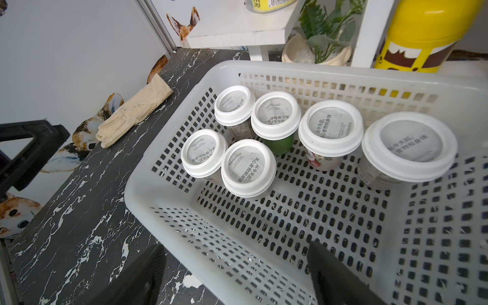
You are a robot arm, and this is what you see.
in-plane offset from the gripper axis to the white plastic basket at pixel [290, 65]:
Right: 8 centimeters, then up: 8 centimeters.
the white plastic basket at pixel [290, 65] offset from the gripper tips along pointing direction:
21 centimeters.
